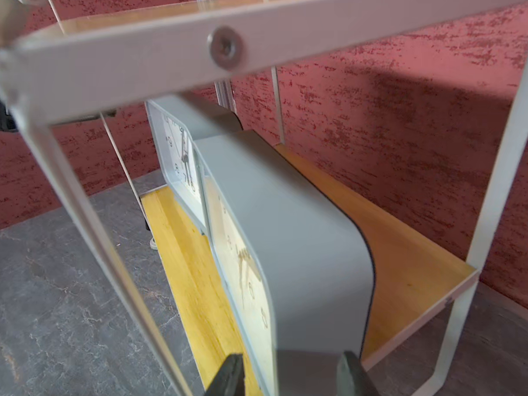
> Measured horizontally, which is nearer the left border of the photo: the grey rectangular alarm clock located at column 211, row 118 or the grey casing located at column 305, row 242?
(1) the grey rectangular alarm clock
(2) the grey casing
(1)
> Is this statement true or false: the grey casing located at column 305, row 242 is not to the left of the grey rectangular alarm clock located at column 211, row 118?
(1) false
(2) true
(2)
